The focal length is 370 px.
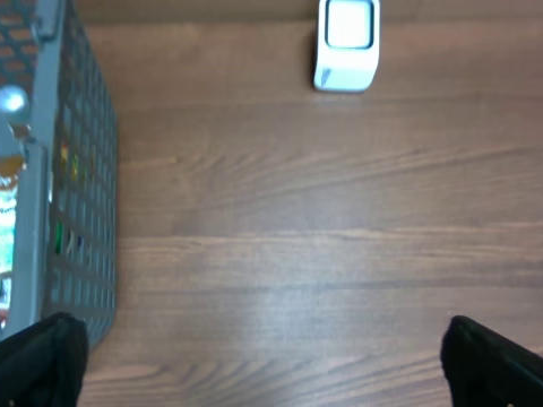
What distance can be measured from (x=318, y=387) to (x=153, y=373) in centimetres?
20.3

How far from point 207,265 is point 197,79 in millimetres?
300

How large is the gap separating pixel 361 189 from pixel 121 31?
0.478 meters

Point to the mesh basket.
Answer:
[79, 204]

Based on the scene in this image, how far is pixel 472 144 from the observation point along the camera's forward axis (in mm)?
573

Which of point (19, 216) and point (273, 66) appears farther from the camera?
point (273, 66)

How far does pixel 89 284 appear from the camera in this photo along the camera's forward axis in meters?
0.344

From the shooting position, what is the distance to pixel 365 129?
1.876 feet

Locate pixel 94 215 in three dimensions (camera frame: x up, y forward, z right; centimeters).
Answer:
(-1.2, 36.8, -18.1)

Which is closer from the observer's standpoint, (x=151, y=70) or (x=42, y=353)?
(x=42, y=353)

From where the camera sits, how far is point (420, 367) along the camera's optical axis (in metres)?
0.463

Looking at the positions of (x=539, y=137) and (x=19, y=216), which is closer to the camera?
(x=19, y=216)

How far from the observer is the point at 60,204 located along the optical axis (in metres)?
0.281

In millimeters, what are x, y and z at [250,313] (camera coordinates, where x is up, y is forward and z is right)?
(-142, 473, -27)

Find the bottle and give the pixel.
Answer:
(347,45)

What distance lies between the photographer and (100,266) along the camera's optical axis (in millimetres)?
380

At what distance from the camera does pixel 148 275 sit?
480 mm

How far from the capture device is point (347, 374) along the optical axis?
0.456 metres

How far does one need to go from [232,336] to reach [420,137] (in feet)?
1.320
